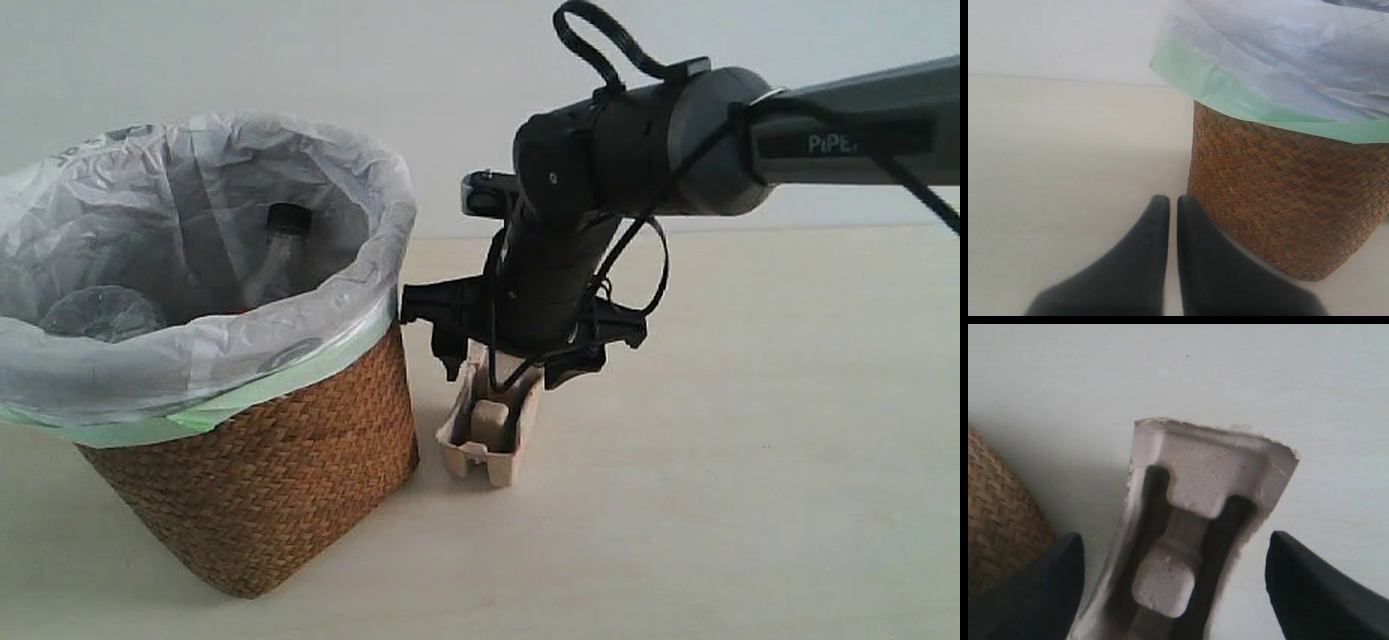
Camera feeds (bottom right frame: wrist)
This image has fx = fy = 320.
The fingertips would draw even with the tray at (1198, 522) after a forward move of 2.6 cm.
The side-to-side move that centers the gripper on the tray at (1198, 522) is 1.0 cm right.
